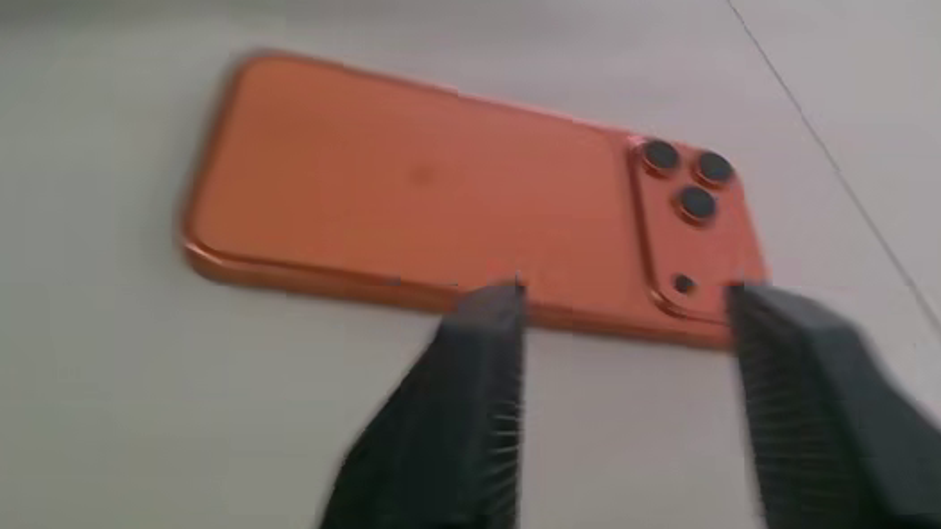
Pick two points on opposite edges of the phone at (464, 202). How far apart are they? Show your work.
True size ~ 16.3 cm
Opposite edges: (203, 159), (758, 251)
Size in the image = sqrt((758 - 203)**2 + (251 - 159)**2) = 563 px
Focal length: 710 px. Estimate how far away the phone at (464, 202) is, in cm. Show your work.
Distance = focal length * true size / size in the image = 710 * 16.3 / 563 = 20.6 cm
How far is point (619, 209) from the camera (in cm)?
21.9
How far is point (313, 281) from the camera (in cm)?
16.9
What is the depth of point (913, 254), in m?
0.27
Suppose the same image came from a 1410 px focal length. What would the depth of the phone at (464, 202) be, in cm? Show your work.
Distance = focal length * true size / size in the image = 1410 * 16.3 / 563 = 40.8 cm
